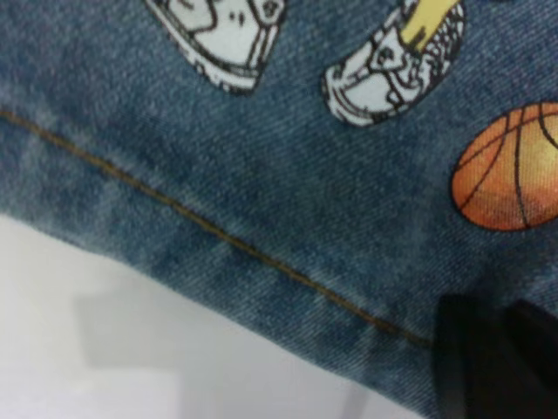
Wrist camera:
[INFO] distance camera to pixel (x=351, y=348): 0.13 metres
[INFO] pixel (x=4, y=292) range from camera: 0.13 metres
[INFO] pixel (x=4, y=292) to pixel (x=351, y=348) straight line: 0.08 metres
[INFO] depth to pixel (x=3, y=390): 0.14 metres
